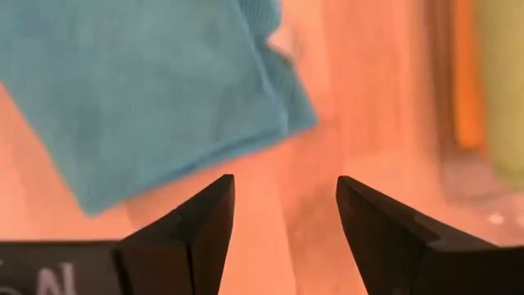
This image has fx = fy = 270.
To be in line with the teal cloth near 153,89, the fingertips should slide 7.2 cm to the left.
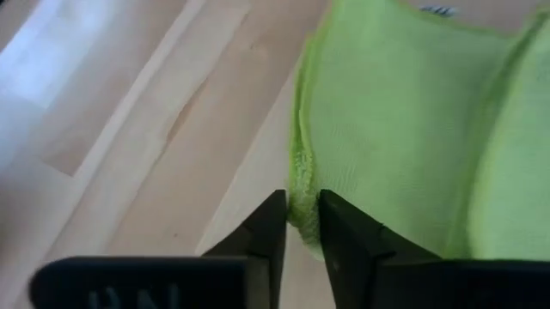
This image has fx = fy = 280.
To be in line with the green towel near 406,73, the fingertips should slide 5.8 cm to the right.
